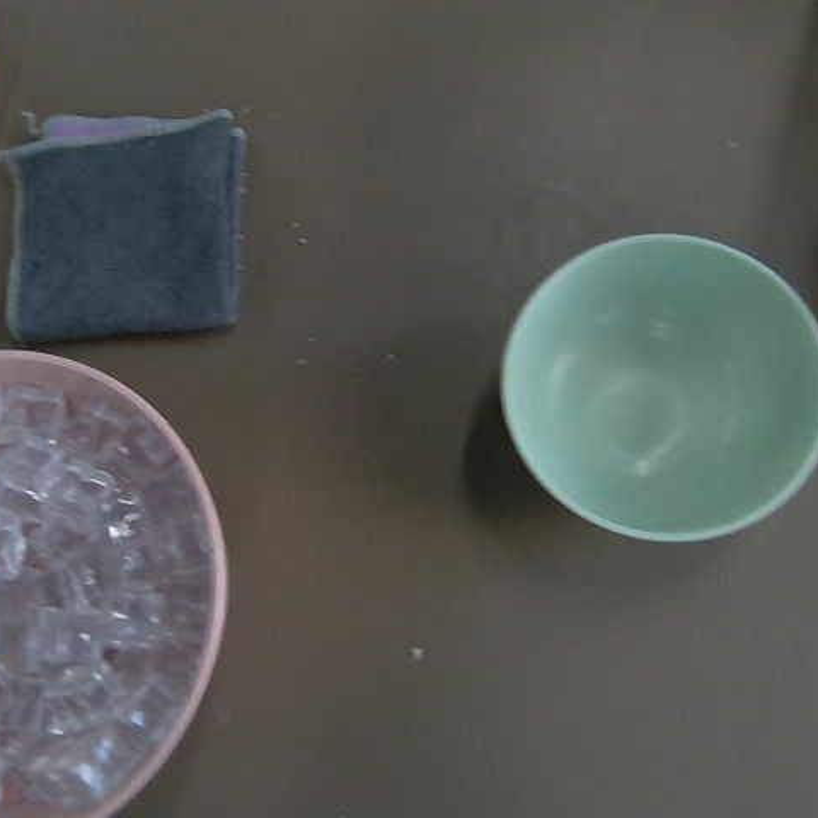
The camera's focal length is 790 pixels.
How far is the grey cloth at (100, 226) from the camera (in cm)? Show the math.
Actual size ≈ 12.6 cm
Edge pixels: (14, 231), (239, 219)
Size in the image = √((239 − 14)² + (231 − 219)²) = 225 px
Depth = focal length × actual size / size in the image = 790 × 12.6 / 225 = 44.2 cm
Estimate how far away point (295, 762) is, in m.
0.370
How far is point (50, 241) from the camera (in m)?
0.430
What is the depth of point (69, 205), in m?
0.434
